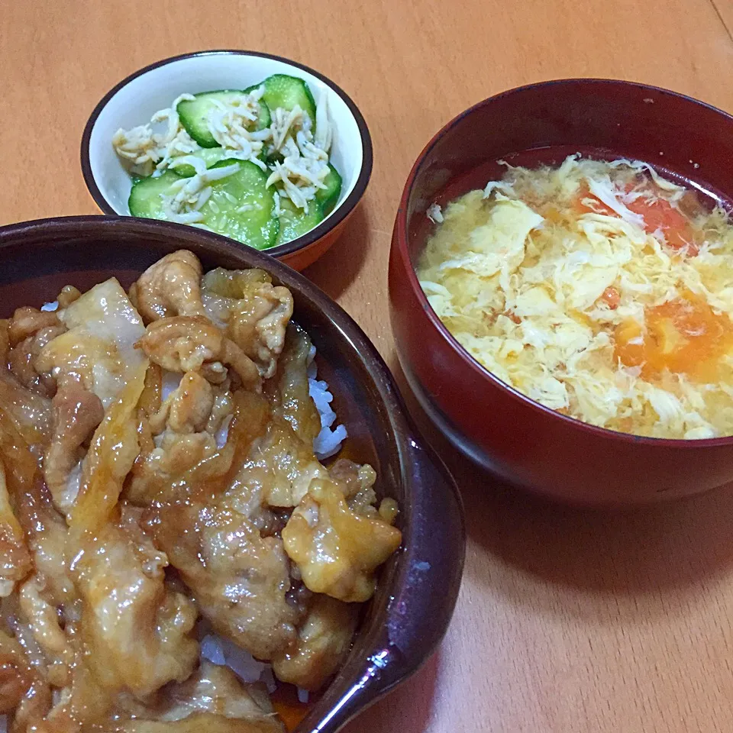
The estimated width of the vinegared side dish @ (x=236, y=161) is 7cm.
The longest side of the cucumber slice @ (x=223, y=205) is approximately 5cm.
End to end, the brown ceramic bowl @ (x=211, y=78) spans about 9cm.
A straight line from the brown ceramic bowl @ (x=211, y=78) to the cucumber slice @ (x=223, y=205) would be 5cm long.
